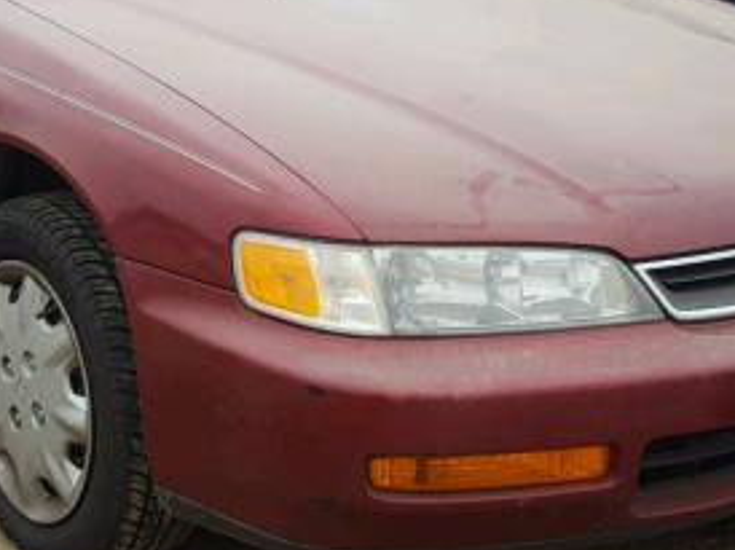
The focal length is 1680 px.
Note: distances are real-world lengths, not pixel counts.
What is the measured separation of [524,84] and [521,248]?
1.66ft

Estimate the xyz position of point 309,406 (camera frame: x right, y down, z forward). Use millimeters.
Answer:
(-85, 191, 2461)

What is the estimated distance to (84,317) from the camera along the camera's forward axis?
9.12 ft

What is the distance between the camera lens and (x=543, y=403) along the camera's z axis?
2.48m

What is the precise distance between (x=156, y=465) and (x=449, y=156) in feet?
2.22

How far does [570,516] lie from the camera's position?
2.58 metres

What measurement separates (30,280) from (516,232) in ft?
3.01

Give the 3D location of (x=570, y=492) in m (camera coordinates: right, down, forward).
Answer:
(0.30, 0.32, 2.56)

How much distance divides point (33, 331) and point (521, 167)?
93 cm

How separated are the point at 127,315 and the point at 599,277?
75 cm

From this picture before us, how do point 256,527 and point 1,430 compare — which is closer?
point 256,527

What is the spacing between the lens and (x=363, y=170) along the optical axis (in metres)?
2.59

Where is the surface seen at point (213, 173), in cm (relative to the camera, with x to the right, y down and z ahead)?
(-24, -16, 260)

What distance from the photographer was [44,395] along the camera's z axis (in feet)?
9.71

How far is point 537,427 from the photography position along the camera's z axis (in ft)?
8.15

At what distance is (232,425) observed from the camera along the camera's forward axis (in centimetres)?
255

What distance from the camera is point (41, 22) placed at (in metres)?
3.05

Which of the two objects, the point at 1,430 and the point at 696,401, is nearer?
the point at 696,401

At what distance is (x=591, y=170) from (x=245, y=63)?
0.64 m

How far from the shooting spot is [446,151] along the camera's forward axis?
2.67 metres
